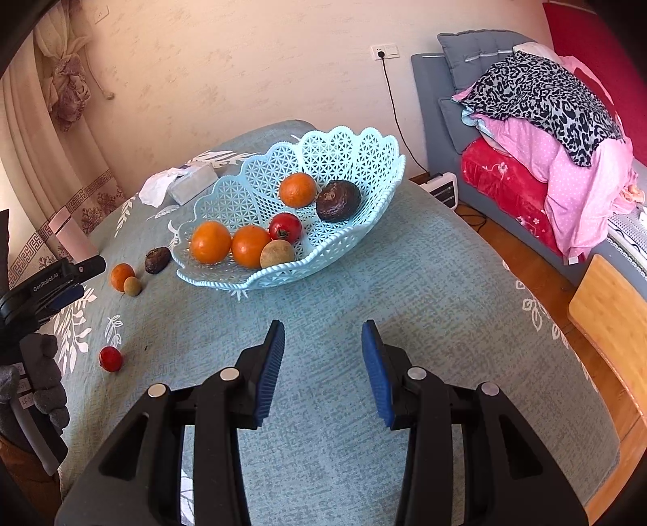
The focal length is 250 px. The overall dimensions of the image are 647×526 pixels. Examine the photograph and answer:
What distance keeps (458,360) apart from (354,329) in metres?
0.063

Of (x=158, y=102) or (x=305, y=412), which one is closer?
(x=305, y=412)

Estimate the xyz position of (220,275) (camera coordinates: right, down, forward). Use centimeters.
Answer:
(-8.3, 0.8, 19.4)

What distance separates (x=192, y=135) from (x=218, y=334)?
112.9 centimetres

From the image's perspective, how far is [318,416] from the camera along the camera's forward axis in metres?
0.113

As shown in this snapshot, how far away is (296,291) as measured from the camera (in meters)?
0.182

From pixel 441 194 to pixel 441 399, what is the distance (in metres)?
1.305

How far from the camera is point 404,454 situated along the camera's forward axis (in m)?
0.082

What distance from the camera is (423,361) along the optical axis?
0.367 ft

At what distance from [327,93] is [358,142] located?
1.080 meters

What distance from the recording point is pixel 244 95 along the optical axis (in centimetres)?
91.1

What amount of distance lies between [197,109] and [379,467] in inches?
50.06

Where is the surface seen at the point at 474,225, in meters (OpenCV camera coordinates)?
(0.815, -0.211, 1.127)

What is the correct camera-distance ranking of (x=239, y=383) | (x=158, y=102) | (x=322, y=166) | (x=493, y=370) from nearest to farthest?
1. (x=239, y=383)
2. (x=493, y=370)
3. (x=322, y=166)
4. (x=158, y=102)

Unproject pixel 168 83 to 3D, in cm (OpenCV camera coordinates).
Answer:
(-68.5, -82.2, 73.6)

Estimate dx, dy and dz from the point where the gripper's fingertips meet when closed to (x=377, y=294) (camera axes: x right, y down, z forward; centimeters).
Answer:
(3.5, -1.8, 2.6)

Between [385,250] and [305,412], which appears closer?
[305,412]

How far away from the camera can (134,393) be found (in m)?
0.148

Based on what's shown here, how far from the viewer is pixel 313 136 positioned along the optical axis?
10.15 inches

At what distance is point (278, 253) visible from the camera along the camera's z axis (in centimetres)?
18.7

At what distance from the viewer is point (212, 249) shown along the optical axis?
0.622 feet

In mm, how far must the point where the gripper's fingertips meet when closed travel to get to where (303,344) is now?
26

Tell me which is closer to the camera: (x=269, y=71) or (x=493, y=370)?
(x=493, y=370)

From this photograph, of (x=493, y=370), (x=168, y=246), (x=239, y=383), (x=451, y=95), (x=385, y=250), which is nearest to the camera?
(x=239, y=383)

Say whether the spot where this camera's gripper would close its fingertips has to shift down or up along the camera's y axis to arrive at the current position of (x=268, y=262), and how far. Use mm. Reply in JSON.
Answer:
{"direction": "up", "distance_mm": 39}

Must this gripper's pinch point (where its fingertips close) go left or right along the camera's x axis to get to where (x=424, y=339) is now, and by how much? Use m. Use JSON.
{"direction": "right", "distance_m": 0.055}

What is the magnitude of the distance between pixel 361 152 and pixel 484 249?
14.8 cm
